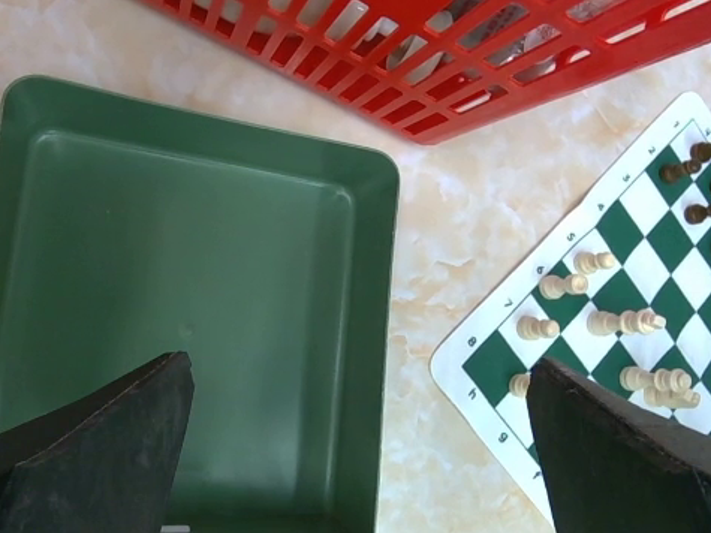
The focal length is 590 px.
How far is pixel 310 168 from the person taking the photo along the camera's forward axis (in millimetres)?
332

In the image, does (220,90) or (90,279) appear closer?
(90,279)

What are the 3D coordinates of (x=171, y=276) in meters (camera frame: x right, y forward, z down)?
(-0.099, 0.314, 0.005)

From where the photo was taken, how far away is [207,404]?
310 mm

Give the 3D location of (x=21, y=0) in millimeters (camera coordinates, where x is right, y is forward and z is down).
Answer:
(-173, 306, -137)

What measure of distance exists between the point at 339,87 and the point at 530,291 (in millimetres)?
185

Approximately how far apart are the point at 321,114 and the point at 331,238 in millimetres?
76

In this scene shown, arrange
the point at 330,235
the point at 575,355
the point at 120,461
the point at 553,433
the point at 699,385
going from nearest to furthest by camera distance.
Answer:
the point at 120,461, the point at 553,433, the point at 330,235, the point at 575,355, the point at 699,385

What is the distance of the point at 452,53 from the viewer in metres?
0.261

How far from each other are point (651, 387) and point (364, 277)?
23.4cm

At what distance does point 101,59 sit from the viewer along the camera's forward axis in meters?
0.316

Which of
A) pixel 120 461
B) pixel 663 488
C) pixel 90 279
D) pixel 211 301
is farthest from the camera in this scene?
pixel 211 301

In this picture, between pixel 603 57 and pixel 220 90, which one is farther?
pixel 220 90

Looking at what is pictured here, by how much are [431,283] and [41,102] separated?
0.234 m

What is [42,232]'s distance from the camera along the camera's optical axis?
0.961ft

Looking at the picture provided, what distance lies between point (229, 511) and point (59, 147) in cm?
21.0

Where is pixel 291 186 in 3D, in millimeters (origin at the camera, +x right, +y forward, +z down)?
(-38, 345, -46)

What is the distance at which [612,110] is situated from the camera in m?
0.448

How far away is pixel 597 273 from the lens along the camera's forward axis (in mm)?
419

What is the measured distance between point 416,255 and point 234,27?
16.7 centimetres

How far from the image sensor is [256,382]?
0.322 metres

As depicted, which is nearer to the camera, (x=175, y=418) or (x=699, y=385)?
(x=175, y=418)

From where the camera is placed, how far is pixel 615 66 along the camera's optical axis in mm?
229
